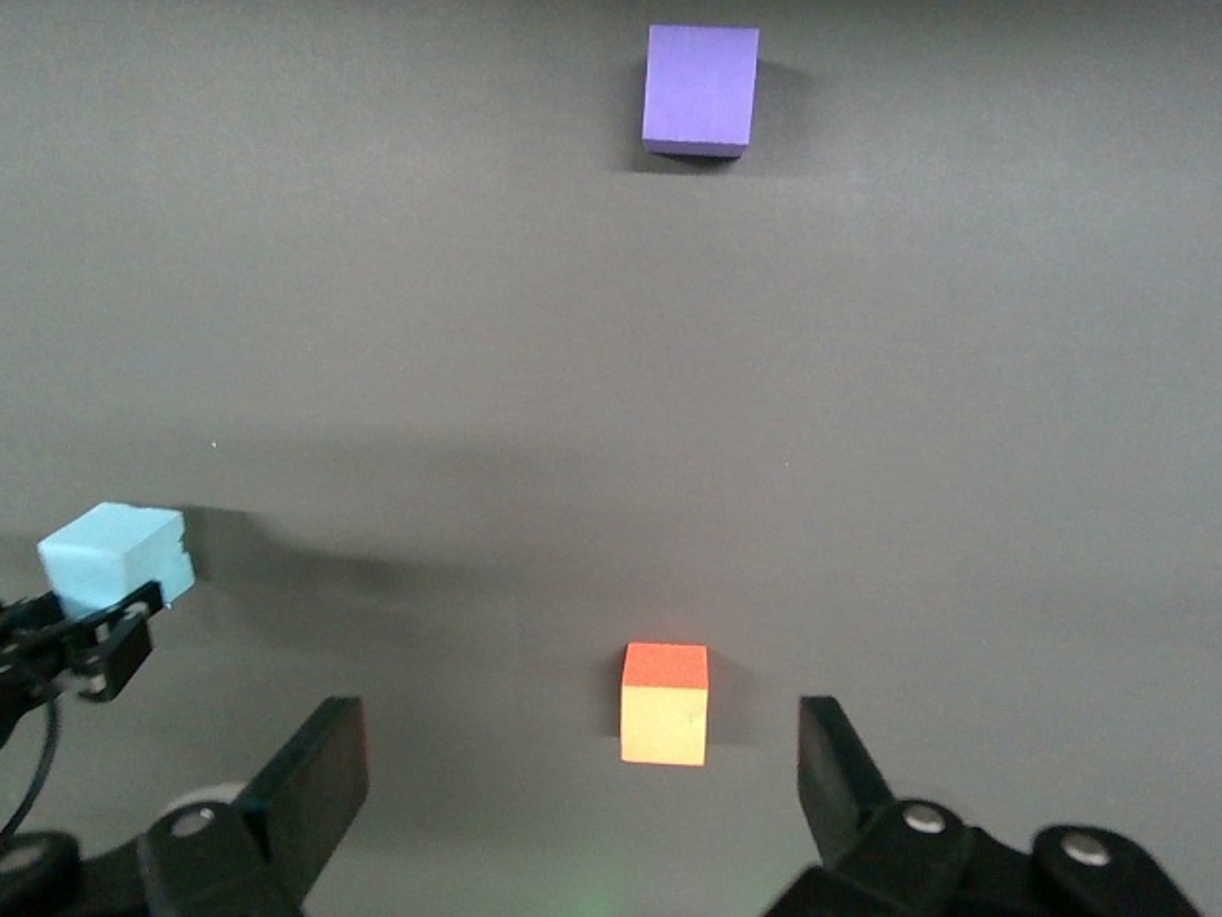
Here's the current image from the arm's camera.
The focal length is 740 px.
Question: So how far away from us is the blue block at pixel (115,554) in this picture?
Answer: 49.4 centimeters

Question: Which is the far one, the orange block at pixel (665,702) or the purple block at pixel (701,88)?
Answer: The orange block

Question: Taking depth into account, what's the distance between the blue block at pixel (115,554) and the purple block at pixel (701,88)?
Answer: 47.9 centimeters

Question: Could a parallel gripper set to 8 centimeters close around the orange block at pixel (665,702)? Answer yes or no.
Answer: Yes

